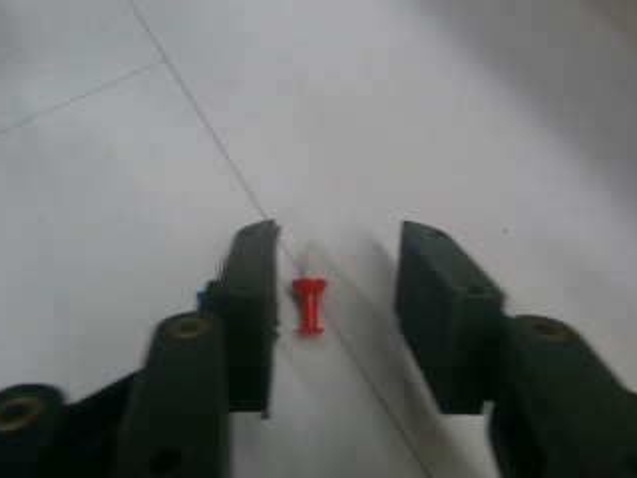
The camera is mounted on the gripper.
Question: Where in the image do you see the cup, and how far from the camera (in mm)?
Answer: Not visible.

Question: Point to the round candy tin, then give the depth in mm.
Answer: Not in this picture.

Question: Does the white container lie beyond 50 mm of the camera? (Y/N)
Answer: Not in frame.

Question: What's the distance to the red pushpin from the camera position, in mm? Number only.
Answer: 105

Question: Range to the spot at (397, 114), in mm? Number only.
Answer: 135

